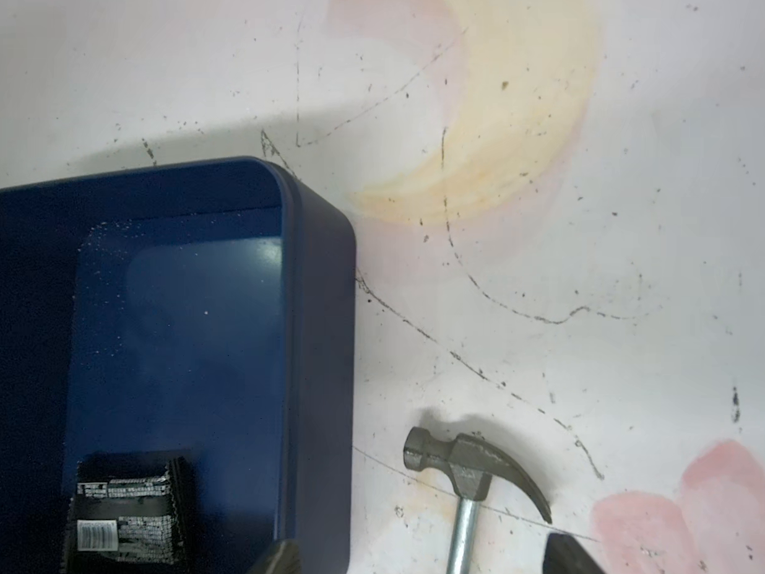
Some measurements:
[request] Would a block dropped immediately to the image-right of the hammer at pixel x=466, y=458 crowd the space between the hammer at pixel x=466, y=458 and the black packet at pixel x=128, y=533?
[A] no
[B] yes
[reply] [A] no
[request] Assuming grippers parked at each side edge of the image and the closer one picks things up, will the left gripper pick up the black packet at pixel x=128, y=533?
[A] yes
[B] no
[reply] [A] yes
